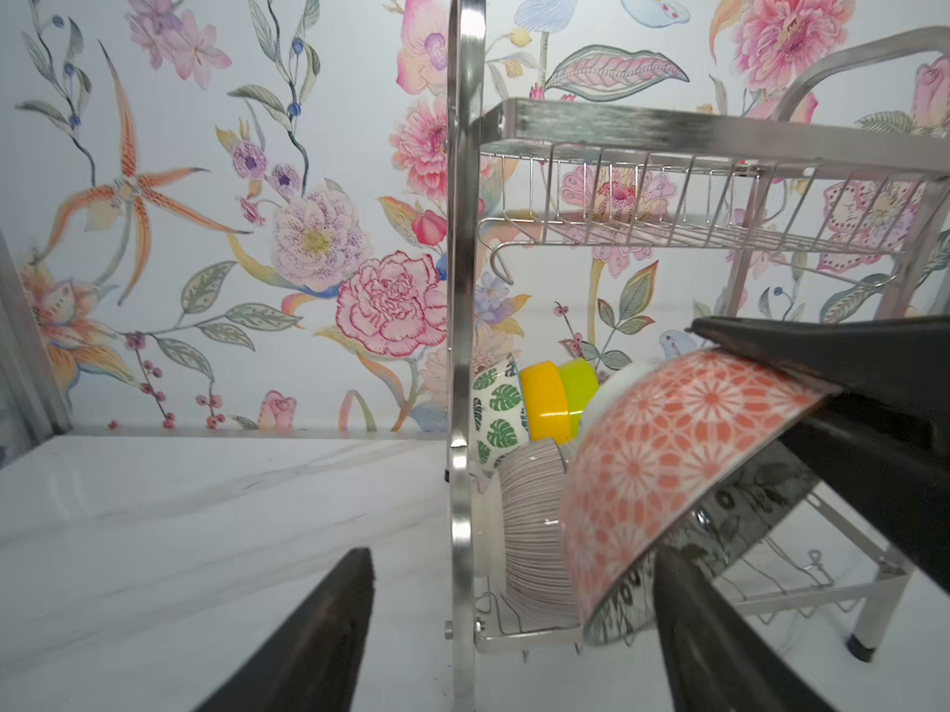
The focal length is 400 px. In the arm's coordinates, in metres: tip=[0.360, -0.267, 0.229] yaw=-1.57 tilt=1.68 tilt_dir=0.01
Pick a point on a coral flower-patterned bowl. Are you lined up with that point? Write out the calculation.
Coral flower-patterned bowl: pixel (659, 468)
Spot straight below the gripper: below the picture
Gap right in the picture ~ 0.035 m
Gap up in the picture ~ 0.012 m
Picture right, in the arm's axes = (cos(yaw), sin(yaw)) = (cos(-1.57), sin(-1.57)) = (0.001, -1.000)
Picture up, in the arm's axes = (-sin(yaw), cos(yaw)) = (1.000, 0.001)
Move = gap right * picture right + gap up * picture up = 0.035 * (0.001, -1.000) + 0.012 * (1.000, 0.001) = (0.012, -0.035) m
Target = tip + move = (0.360, -0.267) + (0.012, -0.035) = (0.372, -0.302) m
Distance to move = sqrt(0.012**2 + (-0.035)**2) = 0.037 m
Lined up (within 0.02 m)? 0.037 >= 0.02, so no
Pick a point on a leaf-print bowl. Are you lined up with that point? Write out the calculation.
Leaf-print bowl: pixel (497, 394)
Spot straight below the gripper: below the picture
Gap right in the picture ~ -0.005 m
Gap up in the picture ~ 0.237 m
Picture right, in the arm's axes = (cos(yaw), sin(yaw)) = (cos(-1.57), sin(-1.57)) = (0.001, -1.000)
Picture up, in the arm's axes = (-sin(yaw), cos(yaw)) = (1.000, 0.001)
Move = gap right * picture right + gap up * picture up = -0.005 * (0.001, -1.000) + 0.237 * (1.000, 0.001) = (0.237, 0.005) m
Target = tip + move = (0.360, -0.267) + (0.237, 0.005) = (0.597, -0.262) m
Distance to move = sqrt(0.237**2 + 0.005**2) = 0.237 m
Lined up (within 0.02 m)? 0.237 >= 0.02, so no
